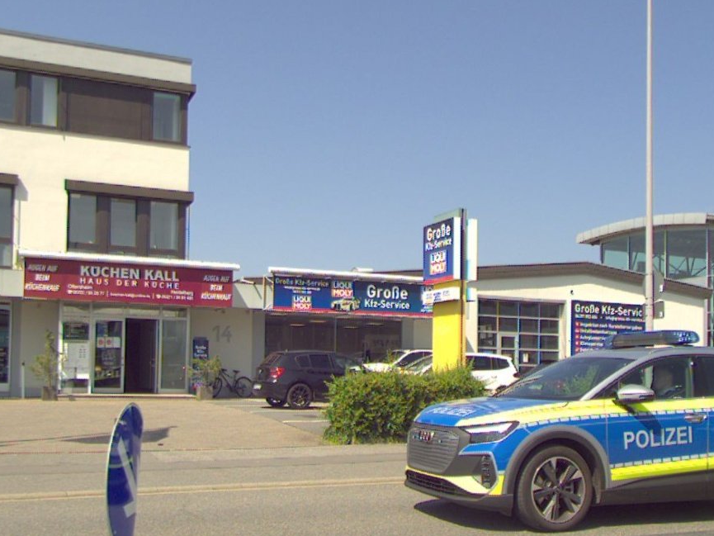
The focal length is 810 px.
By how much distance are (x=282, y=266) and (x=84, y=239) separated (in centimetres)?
802

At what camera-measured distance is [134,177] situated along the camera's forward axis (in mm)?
26162

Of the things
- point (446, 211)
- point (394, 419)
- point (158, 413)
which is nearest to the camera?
point (394, 419)

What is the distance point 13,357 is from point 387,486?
59.3ft

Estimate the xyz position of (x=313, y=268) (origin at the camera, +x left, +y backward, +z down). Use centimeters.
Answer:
(140, -2551, 1)

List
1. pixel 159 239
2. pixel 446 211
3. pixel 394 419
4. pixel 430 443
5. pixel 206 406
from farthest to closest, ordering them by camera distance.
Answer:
pixel 159 239 → pixel 206 406 → pixel 446 211 → pixel 394 419 → pixel 430 443

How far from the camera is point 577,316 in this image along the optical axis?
32.8 metres

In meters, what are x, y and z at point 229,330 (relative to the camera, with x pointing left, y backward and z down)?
(4.30, -26.99, 2.03)

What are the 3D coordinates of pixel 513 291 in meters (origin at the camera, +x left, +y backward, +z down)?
(-5.97, -31.75, 0.90)

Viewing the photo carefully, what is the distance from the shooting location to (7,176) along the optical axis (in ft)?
80.1

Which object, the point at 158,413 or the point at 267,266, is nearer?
the point at 158,413

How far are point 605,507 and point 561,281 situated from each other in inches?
1002

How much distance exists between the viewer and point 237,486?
9347mm

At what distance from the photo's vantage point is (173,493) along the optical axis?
884 centimetres

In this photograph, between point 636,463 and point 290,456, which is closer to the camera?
point 636,463

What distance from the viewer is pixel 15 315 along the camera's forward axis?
2427 centimetres

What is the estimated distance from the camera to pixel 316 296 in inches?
1009

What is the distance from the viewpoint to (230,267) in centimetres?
2442

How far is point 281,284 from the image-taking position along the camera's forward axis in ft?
82.6

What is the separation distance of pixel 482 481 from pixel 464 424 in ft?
1.68

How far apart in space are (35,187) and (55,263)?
3619 mm

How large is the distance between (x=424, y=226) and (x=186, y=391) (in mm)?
10841

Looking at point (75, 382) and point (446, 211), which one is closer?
point (446, 211)
